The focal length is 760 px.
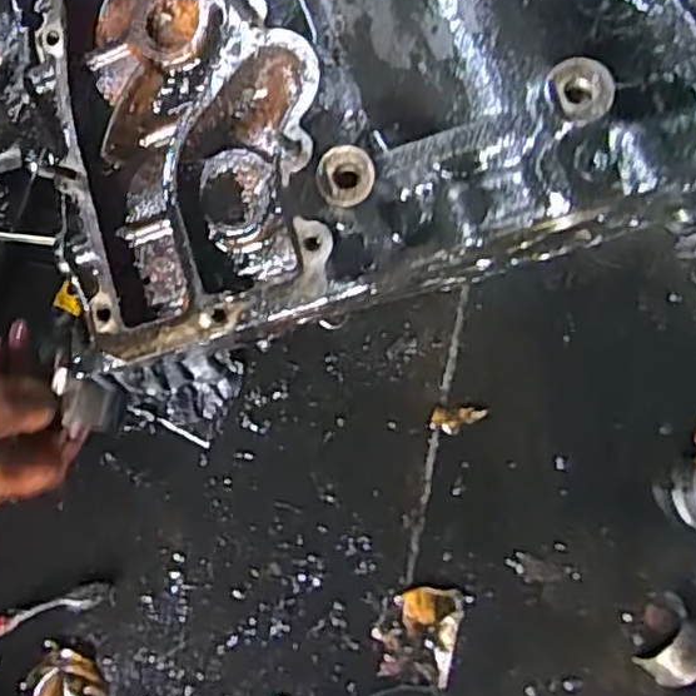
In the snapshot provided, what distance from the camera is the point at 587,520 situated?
665mm

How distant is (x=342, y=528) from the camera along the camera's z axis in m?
0.61

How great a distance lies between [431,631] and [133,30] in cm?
47.4

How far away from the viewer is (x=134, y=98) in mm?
370

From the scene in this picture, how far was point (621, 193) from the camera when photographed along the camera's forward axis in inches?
10.43

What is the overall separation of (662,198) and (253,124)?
23.7cm

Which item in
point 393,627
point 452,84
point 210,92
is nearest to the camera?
point 452,84

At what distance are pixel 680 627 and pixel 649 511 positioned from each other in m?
0.08

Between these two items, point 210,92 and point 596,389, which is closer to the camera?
point 210,92

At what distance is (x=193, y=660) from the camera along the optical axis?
58.1cm

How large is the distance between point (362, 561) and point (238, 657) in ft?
0.36

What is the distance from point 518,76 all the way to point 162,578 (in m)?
0.45

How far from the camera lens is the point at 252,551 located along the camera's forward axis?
0.60m

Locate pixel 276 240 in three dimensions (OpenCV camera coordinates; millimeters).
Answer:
(-36, -54, 376)

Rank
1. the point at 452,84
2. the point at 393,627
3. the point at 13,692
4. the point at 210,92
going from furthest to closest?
the point at 393,627 → the point at 13,692 → the point at 210,92 → the point at 452,84

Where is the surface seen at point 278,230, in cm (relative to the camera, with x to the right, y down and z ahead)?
(-3.5, -5.9, 37.5)

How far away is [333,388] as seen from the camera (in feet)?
2.04

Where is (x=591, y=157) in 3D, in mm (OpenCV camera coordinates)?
(78, -65, 264)

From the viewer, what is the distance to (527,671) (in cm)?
64.7

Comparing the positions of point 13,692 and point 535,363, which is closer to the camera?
point 13,692

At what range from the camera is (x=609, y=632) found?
66.3cm

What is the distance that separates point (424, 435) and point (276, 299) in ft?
1.00

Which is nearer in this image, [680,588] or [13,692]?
[13,692]
